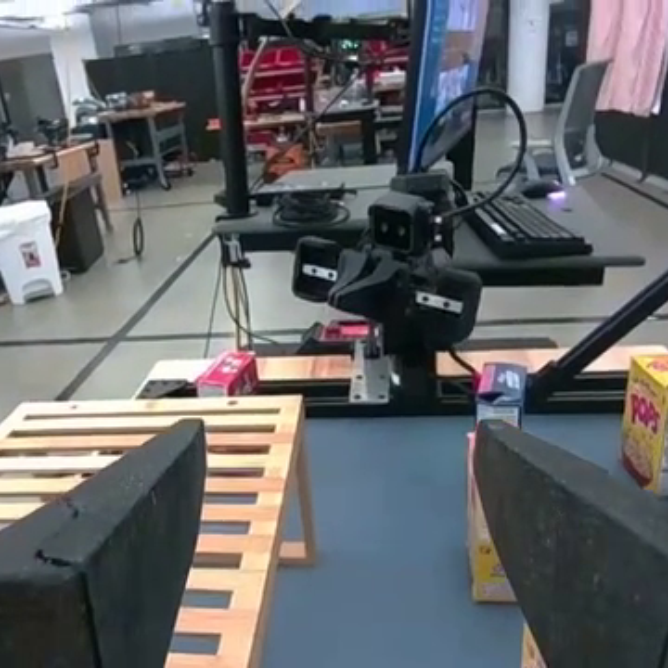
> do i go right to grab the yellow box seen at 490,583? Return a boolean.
true
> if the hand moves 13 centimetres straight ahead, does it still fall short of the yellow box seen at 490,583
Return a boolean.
true
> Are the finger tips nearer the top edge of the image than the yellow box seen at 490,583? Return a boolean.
true
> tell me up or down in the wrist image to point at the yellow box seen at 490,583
down
